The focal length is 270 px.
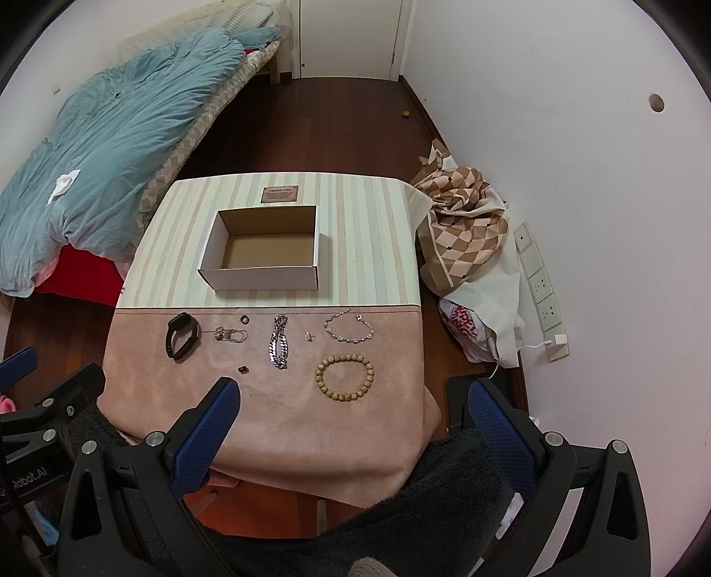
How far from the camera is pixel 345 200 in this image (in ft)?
1.716

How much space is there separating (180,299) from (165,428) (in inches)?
8.72

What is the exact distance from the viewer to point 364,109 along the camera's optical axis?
1.527 m

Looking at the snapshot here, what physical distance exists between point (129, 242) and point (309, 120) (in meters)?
1.392

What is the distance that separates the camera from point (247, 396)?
356 millimetres

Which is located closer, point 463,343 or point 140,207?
point 140,207

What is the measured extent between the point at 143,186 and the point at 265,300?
0.477 meters

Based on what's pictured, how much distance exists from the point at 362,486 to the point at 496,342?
0.539 metres

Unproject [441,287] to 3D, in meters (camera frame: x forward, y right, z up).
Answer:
(0.831, 0.274, 0.044)

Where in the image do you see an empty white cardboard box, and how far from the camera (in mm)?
[261, 278], 389 mm

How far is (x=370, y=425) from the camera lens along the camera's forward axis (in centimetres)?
35.5

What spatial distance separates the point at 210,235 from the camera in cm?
38.7

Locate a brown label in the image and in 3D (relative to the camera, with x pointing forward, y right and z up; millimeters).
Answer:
[278,195], at (519, -153, 217)

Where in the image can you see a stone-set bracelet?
[349,329]

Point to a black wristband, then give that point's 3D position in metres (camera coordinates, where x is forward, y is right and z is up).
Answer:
(181, 335), at (0.384, -0.281, -0.055)

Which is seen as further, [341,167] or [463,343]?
[341,167]

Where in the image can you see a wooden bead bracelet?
(345, 376)

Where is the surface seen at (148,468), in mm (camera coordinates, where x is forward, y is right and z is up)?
(49, -57, -46)

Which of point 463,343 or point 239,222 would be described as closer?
point 239,222

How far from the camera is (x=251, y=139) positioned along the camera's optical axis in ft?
4.285

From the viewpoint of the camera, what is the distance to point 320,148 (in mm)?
1287

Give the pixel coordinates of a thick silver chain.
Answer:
[278,341]

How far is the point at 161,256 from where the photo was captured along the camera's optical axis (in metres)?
0.441
